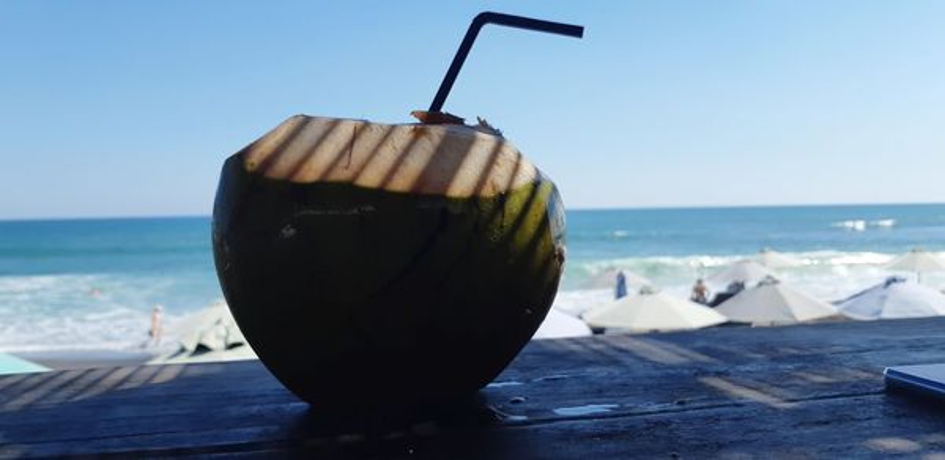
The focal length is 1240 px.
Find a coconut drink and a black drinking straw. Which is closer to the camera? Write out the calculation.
Coconut drink: at (386, 257), depth ≈ 58.9 cm
Black drinking straw: at (474, 33), depth ≈ 67.4 cm
Compare the depths: 58.9 < 67.4
Answer: coconut drink
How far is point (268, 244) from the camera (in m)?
0.598
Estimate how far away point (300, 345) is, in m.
0.617
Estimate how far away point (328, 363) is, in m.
0.621
